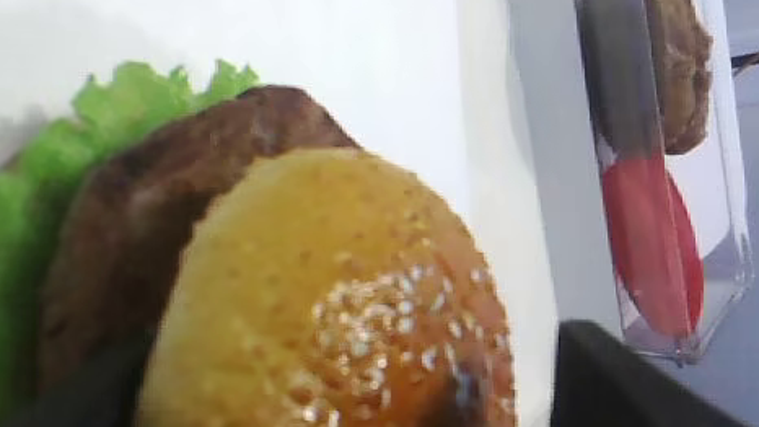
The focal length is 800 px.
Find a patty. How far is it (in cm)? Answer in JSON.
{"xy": [142, 222], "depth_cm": 12.6}
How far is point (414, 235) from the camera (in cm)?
11.1
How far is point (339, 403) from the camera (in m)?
0.10
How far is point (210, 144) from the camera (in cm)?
13.7
